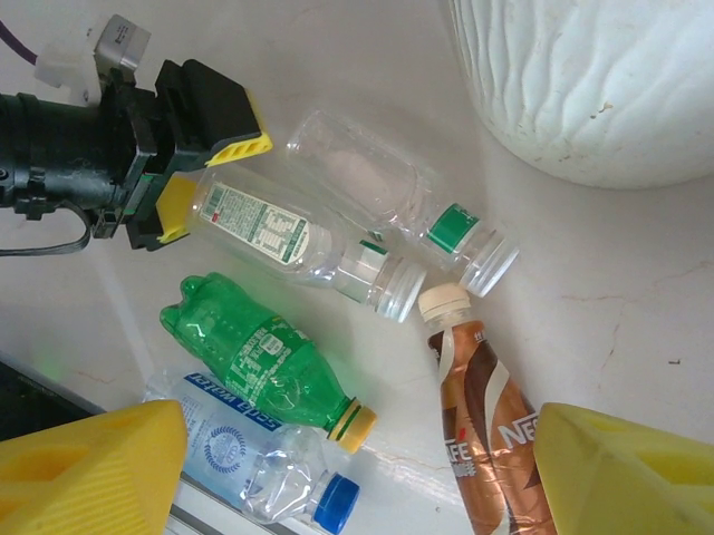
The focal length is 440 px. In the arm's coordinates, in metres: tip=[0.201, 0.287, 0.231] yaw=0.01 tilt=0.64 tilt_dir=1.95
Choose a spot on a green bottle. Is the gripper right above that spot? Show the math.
Green bottle: pixel (262, 357)
Going straight down, the gripper lands at: (437, 356)
Gap right in the image ~ -0.105 m
Gap up in the image ~ -0.001 m
Image right, in the arm's axes = (cos(yaw), sin(yaw)) = (cos(0.01), sin(0.01)) = (1.000, 0.010)
Image up, in the arm's axes = (-sin(yaw), cos(yaw)) = (-0.010, 1.000)
Move = gap right * image right + gap up * image up = -0.105 * (1.000, 0.010) + (-0.001) * (-0.010, 1.000) = (-0.105, -0.002) m
Target = tip + move = (0.201, 0.287) + (-0.105, -0.002) = (0.096, 0.285) m
Length of the move = sqrt((-0.105)**2 + (-0.002)**2) = 0.105 m
Lined up (within 0.02 m)? 0.105 >= 0.02, so no
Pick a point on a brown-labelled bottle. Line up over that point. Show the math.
Brown-labelled bottle: pixel (485, 435)
Going straight down, the gripper lands at: (437, 356)
Gap right in the image ~ 0.029 m
Gap up in the image ~ -0.040 m
Image right, in the arm's axes = (cos(yaw), sin(yaw)) = (cos(0.01), sin(0.01)) = (1.000, 0.010)
Image up, in the arm's axes = (-sin(yaw), cos(yaw)) = (-0.010, 1.000)
Move = gap right * image right + gap up * image up = 0.029 * (1.000, 0.010) + (-0.040) * (-0.010, 1.000) = (0.029, -0.040) m
Target = tip + move = (0.201, 0.287) + (0.029, -0.040) = (0.230, 0.247) m
Length of the move = sqrt(0.029**2 + (-0.040)**2) = 0.049 m
Lined up before the move (within 0.02 m)? 0.049 >= 0.02, so no
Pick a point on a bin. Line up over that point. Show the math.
Bin: pixel (580, 78)
Going straight down, the gripper lands at: (437, 356)
Gap right in the image ~ 0.064 m
Gap up in the image ~ 0.110 m
Image right, in the arm's axes = (cos(yaw), sin(yaw)) = (cos(0.01), sin(0.01)) = (1.000, 0.010)
Image up, in the arm's axes = (-sin(yaw), cos(yaw)) = (-0.010, 1.000)
Move = gap right * image right + gap up * image up = 0.064 * (1.000, 0.010) + 0.110 * (-0.010, 1.000) = (0.063, 0.111) m
Target = tip + move = (0.201, 0.287) + (0.063, 0.111) = (0.264, 0.398) m
Length of the move = sqrt(0.063**2 + 0.111**2) = 0.128 m
Lined up before the move (within 0.02 m)? 0.128 >= 0.02, so no
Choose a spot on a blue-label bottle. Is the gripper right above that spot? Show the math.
Blue-label bottle: pixel (229, 440)
Going straight down, the gripper lands at: (437, 356)
Gap right in the image ~ -0.130 m
Gap up in the image ~ -0.055 m
Image right, in the arm's axes = (cos(yaw), sin(yaw)) = (cos(0.01), sin(0.01)) = (1.000, 0.010)
Image up, in the arm's axes = (-sin(yaw), cos(yaw)) = (-0.010, 1.000)
Move = gap right * image right + gap up * image up = -0.130 * (1.000, 0.010) + (-0.055) * (-0.010, 1.000) = (-0.129, -0.056) m
Target = tip + move = (0.201, 0.287) + (-0.129, -0.056) = (0.072, 0.231) m
Length of the move = sqrt((-0.129)**2 + (-0.056)**2) = 0.141 m
Lined up (within 0.02 m)? 0.141 >= 0.02, so no
